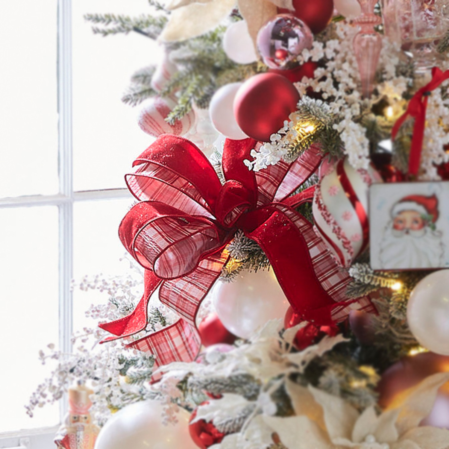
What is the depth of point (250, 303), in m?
1.980
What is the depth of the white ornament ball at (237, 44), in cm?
191.2
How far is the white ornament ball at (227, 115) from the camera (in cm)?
192.9
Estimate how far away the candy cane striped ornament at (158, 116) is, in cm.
204.9
